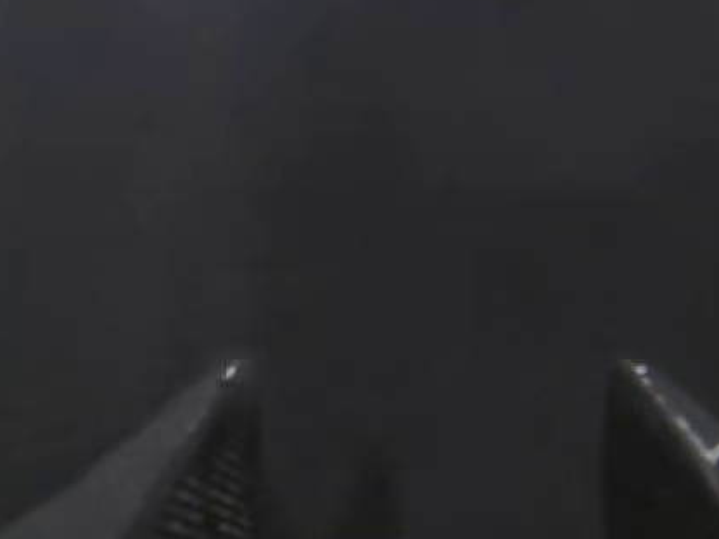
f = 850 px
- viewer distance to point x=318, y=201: 14.4 inches
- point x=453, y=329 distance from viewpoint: 12.7 inches
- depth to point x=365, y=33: 16.9 inches
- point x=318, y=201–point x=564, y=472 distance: 5.9 inches
